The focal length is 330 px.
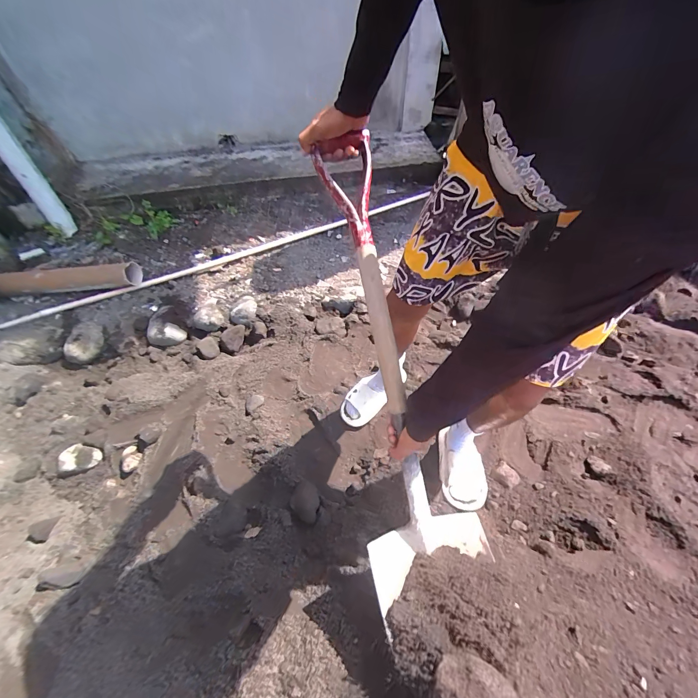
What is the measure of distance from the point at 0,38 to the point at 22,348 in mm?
1735

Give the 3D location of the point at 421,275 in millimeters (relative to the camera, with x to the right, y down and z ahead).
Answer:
(140, -142, 645)

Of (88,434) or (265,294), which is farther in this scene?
(265,294)

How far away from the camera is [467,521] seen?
0.644 meters

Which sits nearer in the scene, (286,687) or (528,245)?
(528,245)

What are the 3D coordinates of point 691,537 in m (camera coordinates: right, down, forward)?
(0.807, 0.443, 0.783)

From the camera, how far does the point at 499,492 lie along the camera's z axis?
0.899m

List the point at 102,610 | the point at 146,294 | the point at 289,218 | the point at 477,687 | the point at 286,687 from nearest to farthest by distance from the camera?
the point at 477,687 → the point at 286,687 → the point at 102,610 → the point at 146,294 → the point at 289,218

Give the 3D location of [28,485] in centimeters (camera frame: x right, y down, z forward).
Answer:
(-100.9, 42.8, 104.6)

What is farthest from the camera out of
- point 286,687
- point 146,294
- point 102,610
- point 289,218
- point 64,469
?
point 289,218

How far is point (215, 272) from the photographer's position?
169.3 centimetres

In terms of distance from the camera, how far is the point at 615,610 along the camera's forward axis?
655 millimetres

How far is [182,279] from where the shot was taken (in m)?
1.654

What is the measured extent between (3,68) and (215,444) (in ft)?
7.834

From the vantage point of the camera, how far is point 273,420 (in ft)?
3.667

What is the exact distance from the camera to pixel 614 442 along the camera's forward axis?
998mm

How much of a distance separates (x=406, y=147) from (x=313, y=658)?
2.538m

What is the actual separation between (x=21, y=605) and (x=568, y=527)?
52.31 inches

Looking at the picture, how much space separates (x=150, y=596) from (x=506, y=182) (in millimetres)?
1035

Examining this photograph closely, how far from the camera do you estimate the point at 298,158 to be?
6.970 ft

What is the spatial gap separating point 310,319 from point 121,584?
1.046 metres

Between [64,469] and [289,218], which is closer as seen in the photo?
[64,469]

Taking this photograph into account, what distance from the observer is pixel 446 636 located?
1.682 feet
